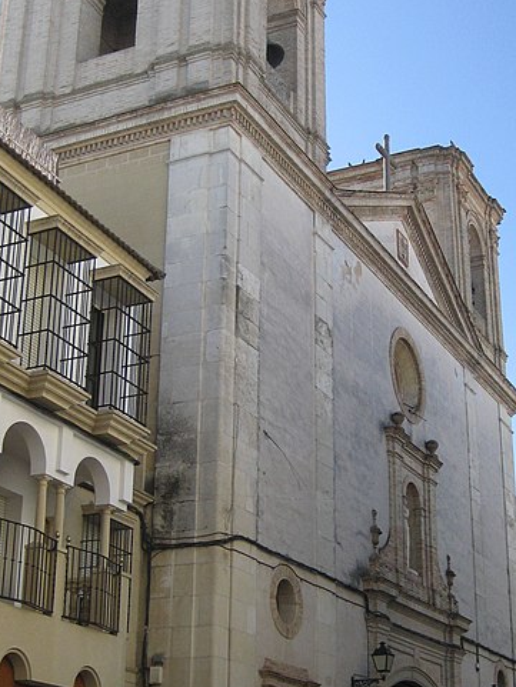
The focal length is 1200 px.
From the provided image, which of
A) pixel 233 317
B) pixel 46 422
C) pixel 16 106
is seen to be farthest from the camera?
pixel 16 106

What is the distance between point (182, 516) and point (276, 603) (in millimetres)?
2425

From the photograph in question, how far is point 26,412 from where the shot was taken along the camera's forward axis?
1471 cm

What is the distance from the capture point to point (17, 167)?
1553 cm

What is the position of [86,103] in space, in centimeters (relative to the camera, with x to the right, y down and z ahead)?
(-329, -460, 2337)

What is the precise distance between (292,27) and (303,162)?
4.19m

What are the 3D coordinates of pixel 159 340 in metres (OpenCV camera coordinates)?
(-1.60, -0.04, 19.59)

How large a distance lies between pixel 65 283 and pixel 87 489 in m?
2.93

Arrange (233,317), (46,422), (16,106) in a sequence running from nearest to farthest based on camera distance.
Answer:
1. (46,422)
2. (233,317)
3. (16,106)

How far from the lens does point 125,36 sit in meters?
26.7

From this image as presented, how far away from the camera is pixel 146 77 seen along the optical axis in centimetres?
2269

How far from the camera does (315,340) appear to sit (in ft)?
74.1

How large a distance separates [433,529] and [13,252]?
14528mm

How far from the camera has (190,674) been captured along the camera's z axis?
17156mm

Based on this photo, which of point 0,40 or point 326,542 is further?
point 0,40

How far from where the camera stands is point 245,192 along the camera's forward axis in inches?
821

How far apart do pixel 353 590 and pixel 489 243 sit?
18.0 meters

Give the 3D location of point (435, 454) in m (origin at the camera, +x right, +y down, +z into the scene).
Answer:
(4.08, 2.57, 27.64)

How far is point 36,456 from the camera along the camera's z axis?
15028mm

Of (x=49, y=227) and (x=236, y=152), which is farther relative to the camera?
(x=236, y=152)

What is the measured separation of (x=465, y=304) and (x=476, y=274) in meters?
4.60

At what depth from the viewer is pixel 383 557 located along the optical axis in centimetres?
2363

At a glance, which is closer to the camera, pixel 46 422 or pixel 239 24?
pixel 46 422
